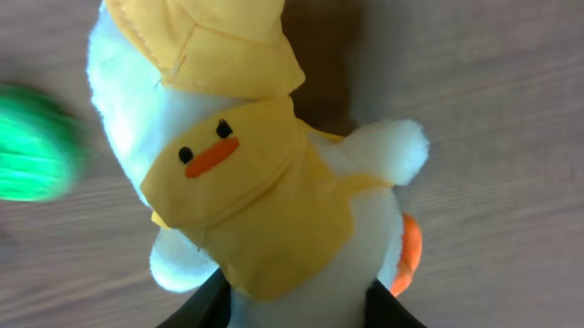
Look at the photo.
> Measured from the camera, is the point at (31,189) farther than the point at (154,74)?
yes
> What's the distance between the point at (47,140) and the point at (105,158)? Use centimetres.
around 3.1 centimetres
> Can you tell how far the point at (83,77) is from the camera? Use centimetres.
around 12.9 centimetres
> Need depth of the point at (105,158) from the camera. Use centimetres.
around 15.3 centimetres
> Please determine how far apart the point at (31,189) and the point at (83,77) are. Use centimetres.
around 5.7 centimetres
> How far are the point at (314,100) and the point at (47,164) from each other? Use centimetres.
around 12.0 centimetres
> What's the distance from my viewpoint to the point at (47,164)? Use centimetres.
around 12.8 centimetres
